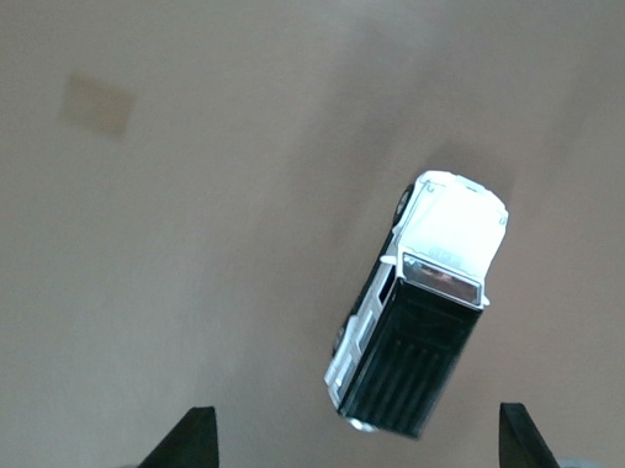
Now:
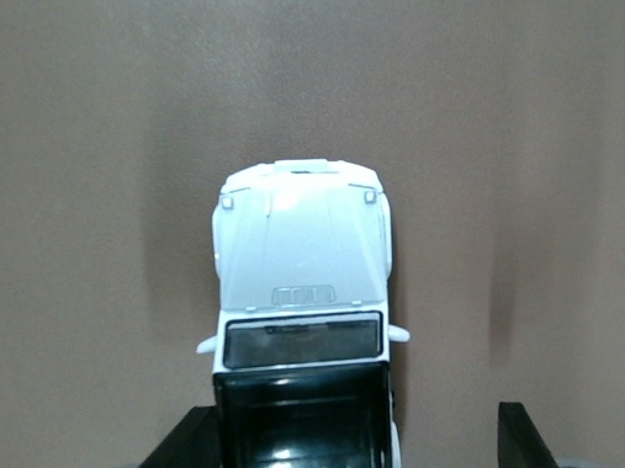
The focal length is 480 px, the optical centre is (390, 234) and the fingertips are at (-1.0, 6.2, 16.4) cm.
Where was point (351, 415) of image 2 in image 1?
[452, 329]
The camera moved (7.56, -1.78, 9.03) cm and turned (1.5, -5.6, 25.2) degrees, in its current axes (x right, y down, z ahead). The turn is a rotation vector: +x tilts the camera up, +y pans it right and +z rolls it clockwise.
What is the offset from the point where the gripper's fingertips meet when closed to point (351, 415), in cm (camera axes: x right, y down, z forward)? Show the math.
In image 1: (452, 329)
Lens distortion: small
Corrected for the turn = (452, 329) rotated by (-1.5, 5.6, -25.2) degrees = (538, 297)
Disparity in x = 538 - 351 = 187 px
Pixels from centre = 538 - 390 = 148 px
Depth = (focal length * move right - pixels from centre * move ahead) / disparity = (480 * 7.56 - 148 * 9.03) / 187 = (3628.8 - 1336.44) / 187 = 2292.36 / 187 = 12.3 cm
Right of the camera = (x - centre x) * depth / focal length = (351 - 390) * 12.3 / 480 = -1.0 cm
Down from the camera = (y - centre y) * depth / focal length = (415 - 234) * 12.3 / 480 = 4.6 cm
From the fingertips = (right, down, depth) - fingertips = (-1.0, 4.6, 12.3) - (-1.0, 6.2, 16.4) = (0.0, -1.6, -4.1) cm
Between the fingers? no
